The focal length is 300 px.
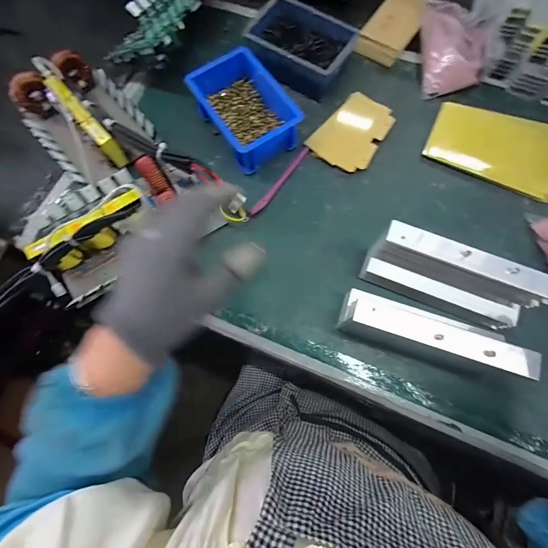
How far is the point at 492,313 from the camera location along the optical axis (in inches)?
13.72

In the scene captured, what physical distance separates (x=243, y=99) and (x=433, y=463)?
0.982m

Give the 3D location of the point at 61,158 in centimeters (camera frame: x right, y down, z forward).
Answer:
(-29.0, -15.7, 40.3)

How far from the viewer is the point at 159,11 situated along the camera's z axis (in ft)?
1.615

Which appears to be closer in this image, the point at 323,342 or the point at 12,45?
the point at 323,342

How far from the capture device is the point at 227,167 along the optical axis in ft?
1.371

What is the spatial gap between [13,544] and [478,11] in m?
0.735

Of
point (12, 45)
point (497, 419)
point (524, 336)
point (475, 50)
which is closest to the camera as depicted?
point (497, 419)

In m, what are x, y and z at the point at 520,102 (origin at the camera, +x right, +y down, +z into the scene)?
(0.375, -0.261, 0.451)

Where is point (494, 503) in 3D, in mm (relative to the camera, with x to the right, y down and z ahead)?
(514, 535, 690)

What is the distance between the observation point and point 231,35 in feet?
1.608

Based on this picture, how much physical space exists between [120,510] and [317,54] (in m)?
0.564

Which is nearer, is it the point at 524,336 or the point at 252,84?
the point at 524,336

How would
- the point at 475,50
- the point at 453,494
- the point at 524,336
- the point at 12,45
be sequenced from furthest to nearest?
the point at 453,494 > the point at 12,45 > the point at 475,50 > the point at 524,336

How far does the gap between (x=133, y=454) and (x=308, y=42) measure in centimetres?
54.5

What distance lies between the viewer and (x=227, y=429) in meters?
0.441

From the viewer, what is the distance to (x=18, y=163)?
45.3 centimetres

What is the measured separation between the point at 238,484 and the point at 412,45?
0.619 metres

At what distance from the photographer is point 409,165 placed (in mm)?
411

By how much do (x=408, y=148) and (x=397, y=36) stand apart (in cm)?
19.6

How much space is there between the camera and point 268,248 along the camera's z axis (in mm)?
401

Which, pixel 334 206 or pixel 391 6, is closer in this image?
pixel 334 206

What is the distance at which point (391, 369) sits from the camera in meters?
0.343
